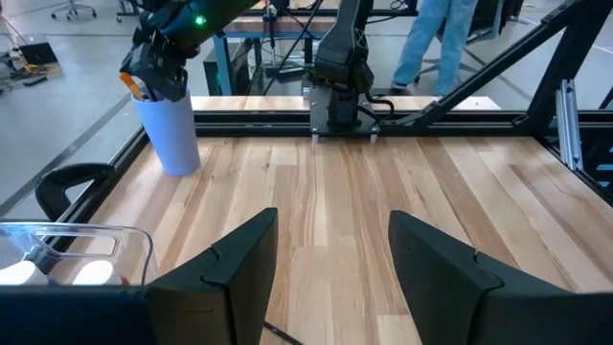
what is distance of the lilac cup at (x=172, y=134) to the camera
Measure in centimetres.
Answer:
Judging by eye, the lilac cup at (x=172, y=134) is 44.5 cm from the camera.
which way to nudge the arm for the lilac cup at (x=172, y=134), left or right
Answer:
The lilac cup at (x=172, y=134) is positioned to the gripper's left.
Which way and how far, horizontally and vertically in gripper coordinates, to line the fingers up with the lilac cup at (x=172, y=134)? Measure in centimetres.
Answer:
In the end effector's frame, pointing the fingers straight at the lilac cup at (x=172, y=134) calls for a shift of 20.7 cm left and 4.2 cm down.
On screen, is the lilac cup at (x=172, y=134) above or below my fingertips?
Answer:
The lilac cup at (x=172, y=134) appears above the fingertips in the frame.
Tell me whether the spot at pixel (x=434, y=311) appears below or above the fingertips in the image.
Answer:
In the image, the spot at pixel (x=434, y=311) is below the fingertips.
